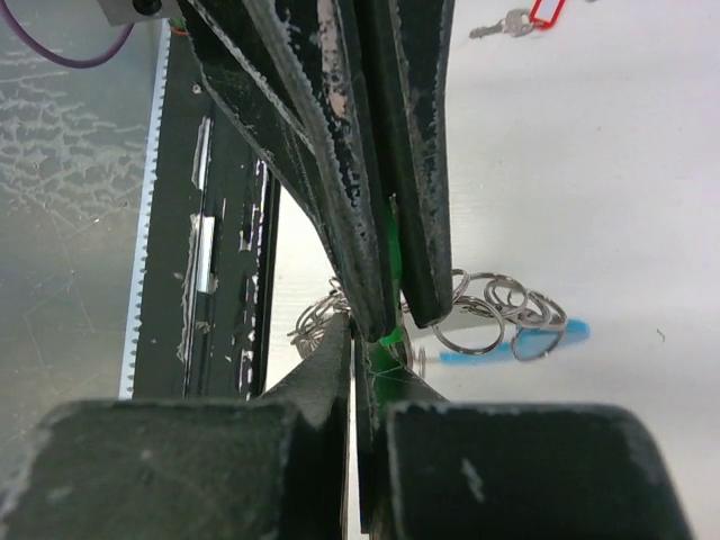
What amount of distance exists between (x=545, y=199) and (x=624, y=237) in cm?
6.6

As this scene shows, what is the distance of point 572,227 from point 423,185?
31.7 cm

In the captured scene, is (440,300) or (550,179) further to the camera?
(550,179)

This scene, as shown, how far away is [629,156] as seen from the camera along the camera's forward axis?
343mm

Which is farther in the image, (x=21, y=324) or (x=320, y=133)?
(x=21, y=324)

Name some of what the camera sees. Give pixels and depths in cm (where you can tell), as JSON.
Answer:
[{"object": "green key tag", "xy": [392, 338]}, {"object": "light blue stretch", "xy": [564, 333], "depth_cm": 33.4}]

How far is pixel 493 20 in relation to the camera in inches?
15.00

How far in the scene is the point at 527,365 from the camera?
336 mm

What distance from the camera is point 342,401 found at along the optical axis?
7.7 cm

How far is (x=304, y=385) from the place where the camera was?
8.5 cm

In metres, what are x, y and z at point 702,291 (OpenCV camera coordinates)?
(0.253, 0.015, 0.320)

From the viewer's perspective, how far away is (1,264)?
0.44 metres

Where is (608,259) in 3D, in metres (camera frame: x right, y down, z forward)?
(0.191, -0.009, 0.336)

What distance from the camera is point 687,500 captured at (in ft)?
0.99

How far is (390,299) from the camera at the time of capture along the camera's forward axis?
3.13 inches

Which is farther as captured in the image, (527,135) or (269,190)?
(269,190)

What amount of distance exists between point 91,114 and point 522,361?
1.559 ft

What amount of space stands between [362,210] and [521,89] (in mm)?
358
